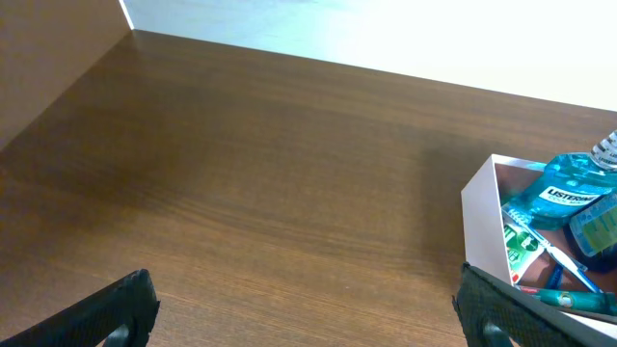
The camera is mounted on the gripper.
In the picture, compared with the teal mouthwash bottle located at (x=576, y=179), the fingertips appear lower.
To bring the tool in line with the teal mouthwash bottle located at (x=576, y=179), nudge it right.
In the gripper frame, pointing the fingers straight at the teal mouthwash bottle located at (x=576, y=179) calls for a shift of 30 centimetres to the right and 9 centimetres down.
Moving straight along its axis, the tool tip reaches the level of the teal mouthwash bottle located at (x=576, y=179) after 24 centimetres.
